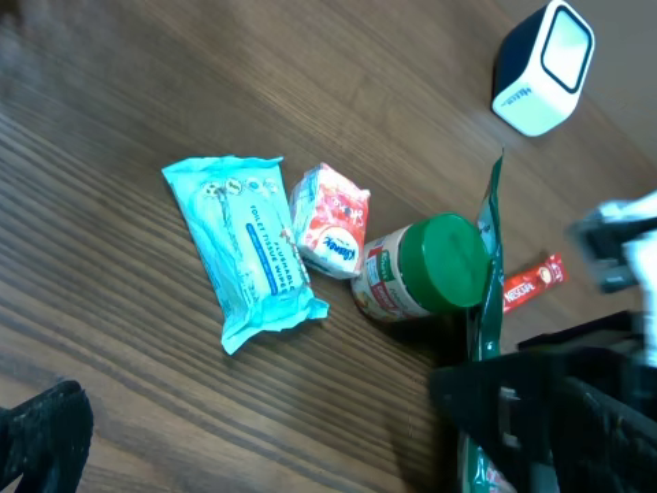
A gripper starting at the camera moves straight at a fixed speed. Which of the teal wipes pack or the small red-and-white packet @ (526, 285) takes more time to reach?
the small red-and-white packet

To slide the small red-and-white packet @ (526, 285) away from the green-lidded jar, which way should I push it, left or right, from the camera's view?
right

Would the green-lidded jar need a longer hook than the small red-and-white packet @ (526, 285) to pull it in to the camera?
no

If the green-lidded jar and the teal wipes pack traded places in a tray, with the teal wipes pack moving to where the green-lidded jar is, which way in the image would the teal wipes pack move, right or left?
right

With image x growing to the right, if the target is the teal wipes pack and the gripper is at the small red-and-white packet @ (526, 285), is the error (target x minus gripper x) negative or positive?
negative

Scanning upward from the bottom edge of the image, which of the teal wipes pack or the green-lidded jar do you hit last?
the teal wipes pack

